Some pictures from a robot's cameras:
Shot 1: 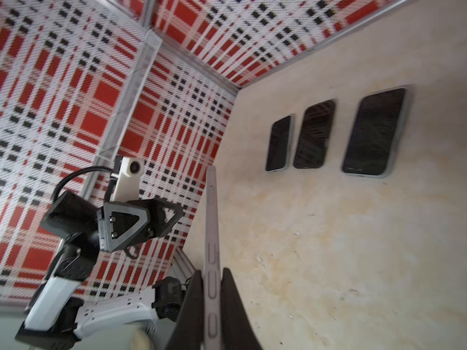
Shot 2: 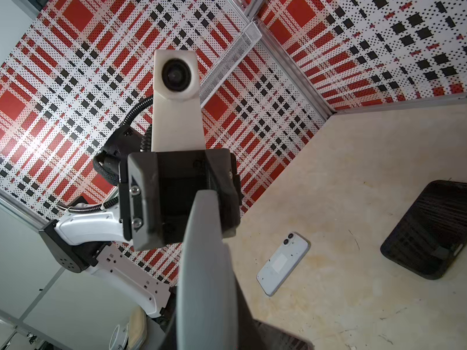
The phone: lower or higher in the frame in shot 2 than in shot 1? lower
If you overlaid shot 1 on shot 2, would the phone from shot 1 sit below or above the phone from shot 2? above
